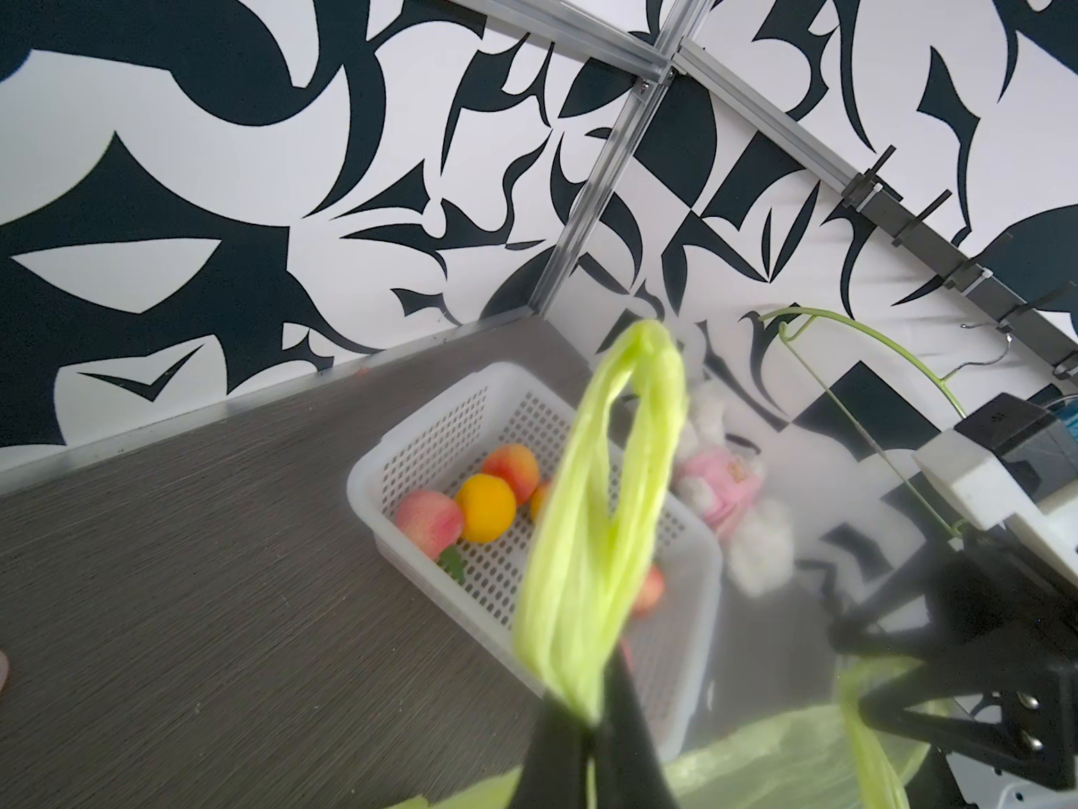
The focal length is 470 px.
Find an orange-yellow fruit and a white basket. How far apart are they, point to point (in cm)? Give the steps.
Orange-yellow fruit: pixel (487, 502), depth: about 47.4 cm
White basket: pixel (501, 406), depth: about 58.6 cm
Difference in the image plane: about 9.0 cm
Depth difference = 58.6 - 47.4 = 11.2 cm
Total distance = sqrt(difference in the image plane^2 + depth difference^2) = sqrt(9.0^2 + 11.2^2) = 14.4 cm
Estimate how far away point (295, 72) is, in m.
0.355
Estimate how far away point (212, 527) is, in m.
0.404
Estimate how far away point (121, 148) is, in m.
0.306
